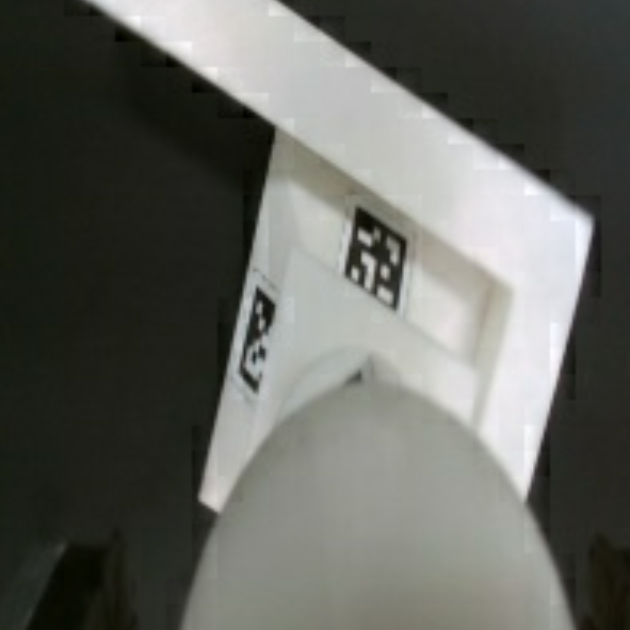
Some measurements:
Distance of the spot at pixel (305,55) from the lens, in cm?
16.0
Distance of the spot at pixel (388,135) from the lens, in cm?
16.2
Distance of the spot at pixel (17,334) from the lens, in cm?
20.2
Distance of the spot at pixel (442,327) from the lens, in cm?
18.6
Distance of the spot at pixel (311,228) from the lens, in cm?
18.0
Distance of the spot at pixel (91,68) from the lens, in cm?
19.3
